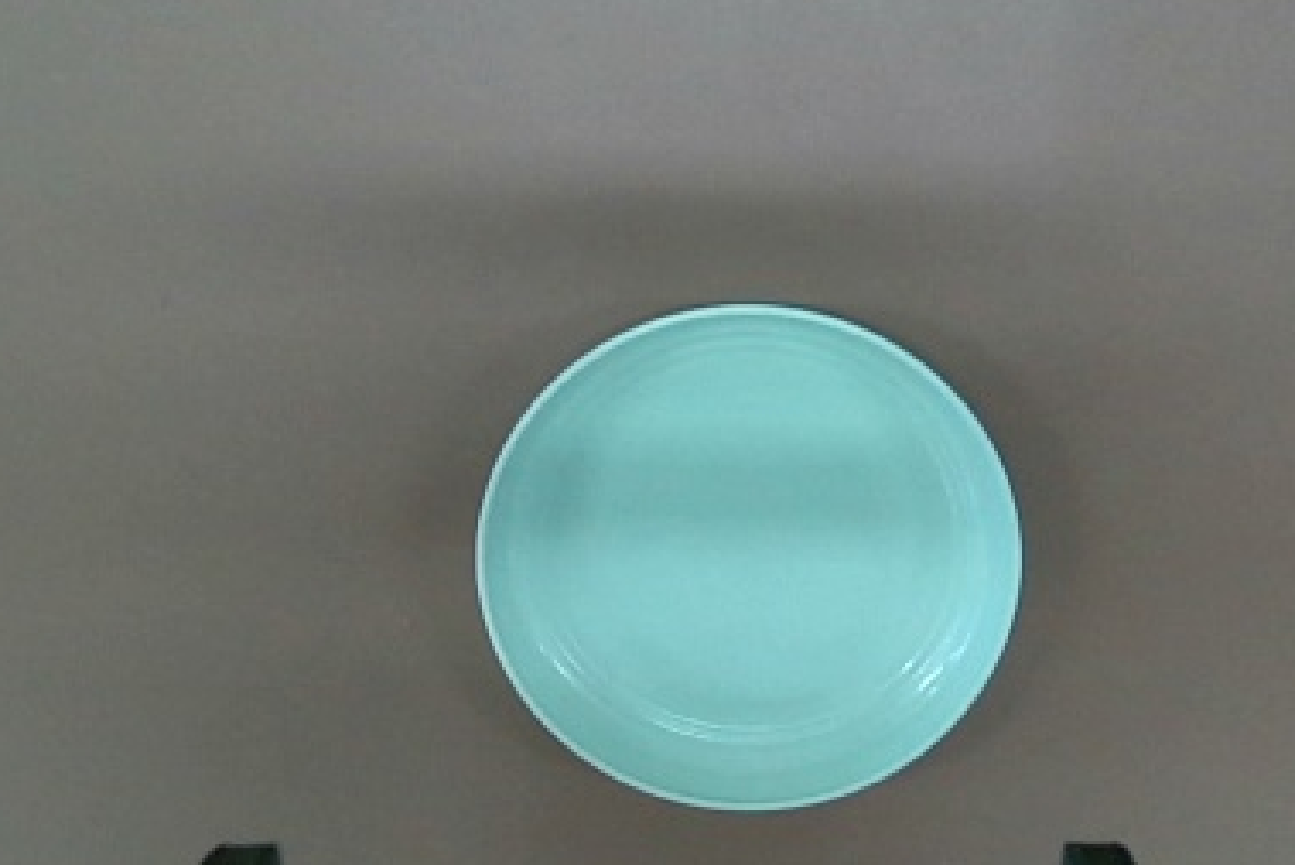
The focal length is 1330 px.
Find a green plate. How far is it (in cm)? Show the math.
Pixel: (753, 531)
Endpoints: (480, 557), (1019, 557)
Size in pixels = 1019 - 480 = 539 px
True size: about 19.5 cm
Distance from the camera = focal length * true size / size in pixels = 1330 * 19.5 / 539 = 48.1 cm
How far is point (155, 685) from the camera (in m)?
0.517
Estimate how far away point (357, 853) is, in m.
0.537
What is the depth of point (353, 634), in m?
0.512
